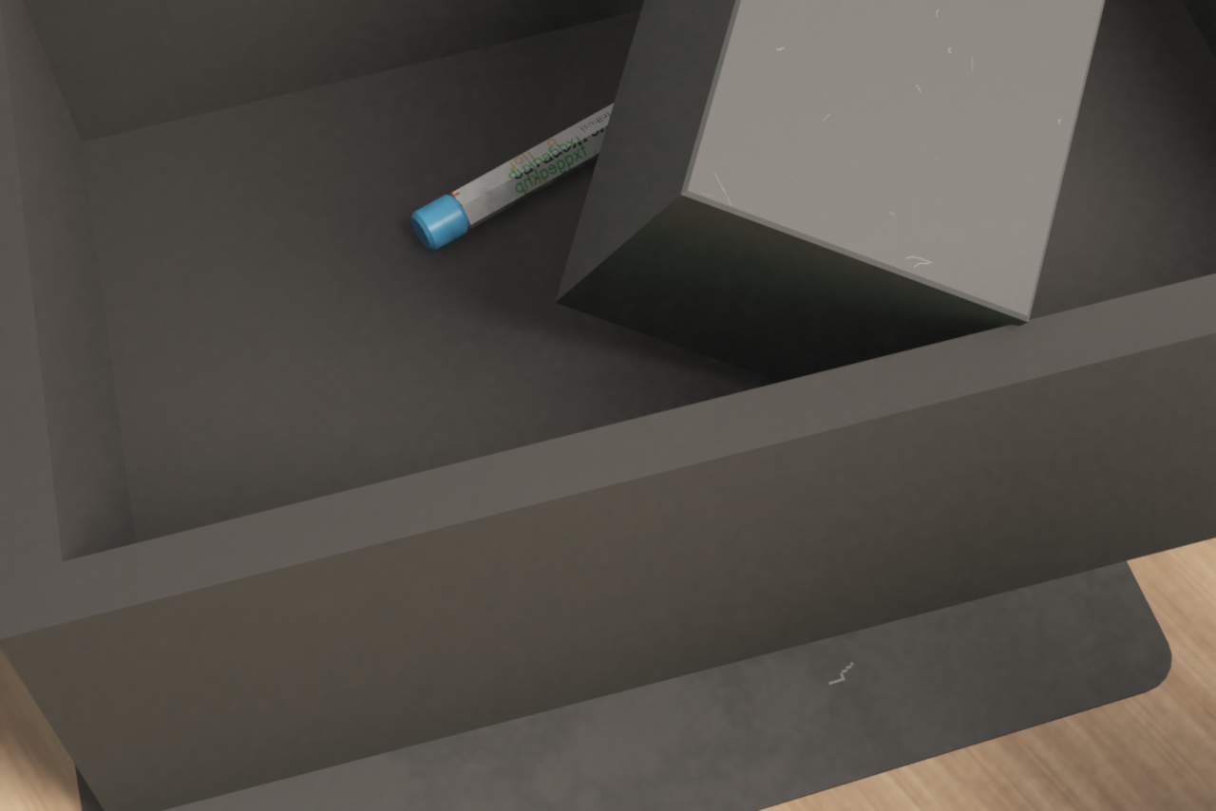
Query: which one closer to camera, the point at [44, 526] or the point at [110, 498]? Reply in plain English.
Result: The point at [44, 526], it seems.
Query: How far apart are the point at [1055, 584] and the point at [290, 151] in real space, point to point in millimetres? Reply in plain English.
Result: About 217 millimeters apart.
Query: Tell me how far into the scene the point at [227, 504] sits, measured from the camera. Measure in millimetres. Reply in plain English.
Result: Estimated at 479 millimeters.
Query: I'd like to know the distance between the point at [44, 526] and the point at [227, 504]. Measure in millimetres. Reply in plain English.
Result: Roughly 89 millimeters in a straight line.
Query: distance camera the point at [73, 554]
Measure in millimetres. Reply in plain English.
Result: The point at [73, 554] sits about 400 millimeters away.
